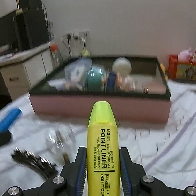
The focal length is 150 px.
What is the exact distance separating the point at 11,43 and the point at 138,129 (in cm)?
163.7

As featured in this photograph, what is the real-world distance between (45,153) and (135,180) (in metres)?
0.18

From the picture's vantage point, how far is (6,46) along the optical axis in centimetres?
148.6

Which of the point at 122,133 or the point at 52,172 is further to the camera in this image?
the point at 122,133

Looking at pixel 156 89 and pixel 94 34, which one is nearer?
pixel 156 89

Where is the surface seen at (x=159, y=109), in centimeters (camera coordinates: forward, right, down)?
(23.7, 10.3, 1.8)

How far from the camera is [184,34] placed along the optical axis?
1.08 m

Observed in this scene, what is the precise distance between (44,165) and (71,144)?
0.187 feet

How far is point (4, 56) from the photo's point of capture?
1.31 metres

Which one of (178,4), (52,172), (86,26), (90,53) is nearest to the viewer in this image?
(52,172)

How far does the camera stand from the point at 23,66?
3.313 ft

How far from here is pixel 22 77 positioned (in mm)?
1061

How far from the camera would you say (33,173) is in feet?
0.58

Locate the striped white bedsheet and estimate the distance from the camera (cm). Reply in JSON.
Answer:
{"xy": [189, 154], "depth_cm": 17.5}

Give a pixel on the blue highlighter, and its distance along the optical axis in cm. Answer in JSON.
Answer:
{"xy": [7, 120], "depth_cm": 16.0}

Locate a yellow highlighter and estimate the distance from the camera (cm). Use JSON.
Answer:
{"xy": [103, 161], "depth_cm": 9.9}

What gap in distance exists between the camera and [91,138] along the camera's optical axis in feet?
0.37

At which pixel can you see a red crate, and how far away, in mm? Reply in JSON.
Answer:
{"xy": [187, 69], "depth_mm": 1042}

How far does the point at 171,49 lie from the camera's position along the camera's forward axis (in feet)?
3.92

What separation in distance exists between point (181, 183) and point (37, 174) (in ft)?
0.63

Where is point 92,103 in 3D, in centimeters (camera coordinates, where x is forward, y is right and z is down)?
(26.5, -1.0, 0.9)
